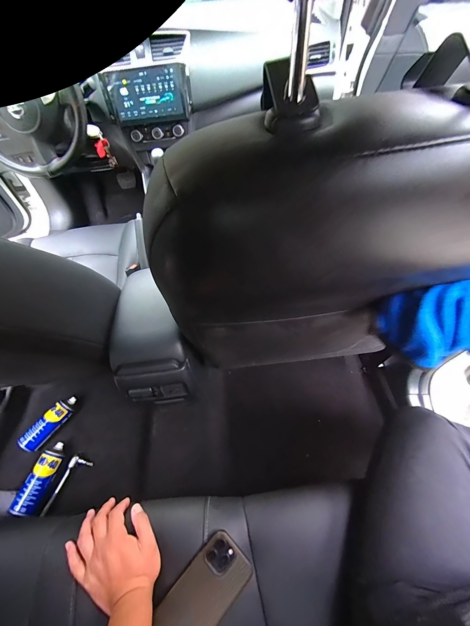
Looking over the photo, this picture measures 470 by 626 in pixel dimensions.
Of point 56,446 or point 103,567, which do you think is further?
point 56,446

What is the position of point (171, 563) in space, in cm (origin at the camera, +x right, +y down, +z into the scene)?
(-10.4, 41.2, 42.9)

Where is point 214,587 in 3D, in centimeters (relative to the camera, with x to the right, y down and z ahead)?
(-3.2, 42.4, 40.4)

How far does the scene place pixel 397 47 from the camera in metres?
0.905

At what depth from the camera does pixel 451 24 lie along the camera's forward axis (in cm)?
76.2

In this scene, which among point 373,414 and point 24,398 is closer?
point 373,414

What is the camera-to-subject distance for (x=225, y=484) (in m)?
0.725

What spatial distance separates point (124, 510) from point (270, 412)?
52.2cm

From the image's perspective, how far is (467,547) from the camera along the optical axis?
0.361 metres

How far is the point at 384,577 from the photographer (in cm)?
36.0

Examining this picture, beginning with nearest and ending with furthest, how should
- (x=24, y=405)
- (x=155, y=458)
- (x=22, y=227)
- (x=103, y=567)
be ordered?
(x=103, y=567) < (x=155, y=458) < (x=24, y=405) < (x=22, y=227)

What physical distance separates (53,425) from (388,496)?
98.2cm

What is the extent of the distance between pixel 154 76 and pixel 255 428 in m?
1.197

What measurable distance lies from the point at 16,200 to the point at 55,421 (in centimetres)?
114.3

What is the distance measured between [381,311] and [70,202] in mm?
1621

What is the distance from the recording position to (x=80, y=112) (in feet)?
2.552

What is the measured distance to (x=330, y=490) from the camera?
0.506m

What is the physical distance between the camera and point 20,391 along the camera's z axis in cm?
95.2

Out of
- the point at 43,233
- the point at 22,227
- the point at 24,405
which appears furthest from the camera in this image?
the point at 43,233

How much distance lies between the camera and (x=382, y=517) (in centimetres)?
40.9

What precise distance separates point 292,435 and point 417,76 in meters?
0.866

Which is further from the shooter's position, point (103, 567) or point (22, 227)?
point (22, 227)

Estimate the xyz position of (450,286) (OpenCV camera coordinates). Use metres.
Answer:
(0.241, -0.030, 0.293)
